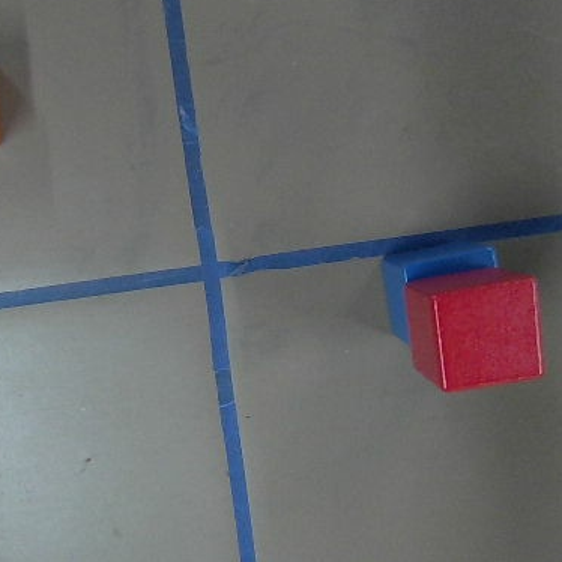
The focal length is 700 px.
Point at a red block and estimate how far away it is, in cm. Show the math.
Pixel: (474, 319)
Edges: (410, 336), (538, 322)
Apparent span = sqrt((538 - 410)^2 + (336 - 322)^2) = 129 px
Actual span: about 6.1 cm
Distance from the camera = focal length * actual span / apparent span = 700 * 6.1 / 129 = 33.1 cm
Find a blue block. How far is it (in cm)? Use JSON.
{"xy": [447, 259], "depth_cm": 37.4}
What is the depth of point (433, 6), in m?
0.40
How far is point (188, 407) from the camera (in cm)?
44.2
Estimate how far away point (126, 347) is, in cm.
43.7
